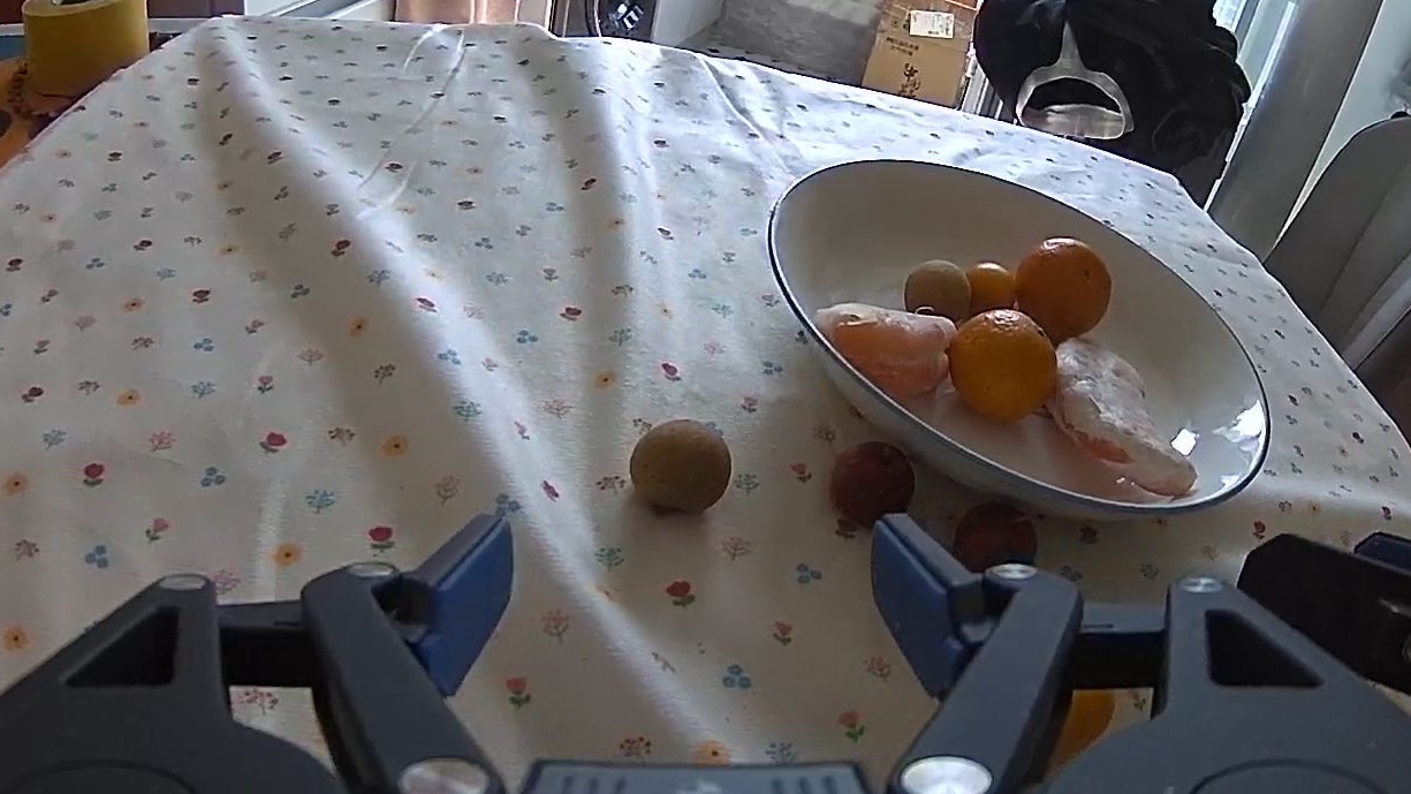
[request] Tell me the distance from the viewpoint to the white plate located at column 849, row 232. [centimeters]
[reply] 33.5
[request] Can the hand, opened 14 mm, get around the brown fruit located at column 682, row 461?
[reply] No
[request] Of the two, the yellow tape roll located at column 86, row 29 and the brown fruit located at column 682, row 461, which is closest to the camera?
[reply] brown fruit
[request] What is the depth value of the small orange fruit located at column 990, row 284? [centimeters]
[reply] 32.4
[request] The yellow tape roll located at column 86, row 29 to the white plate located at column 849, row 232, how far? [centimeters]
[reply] 41.1
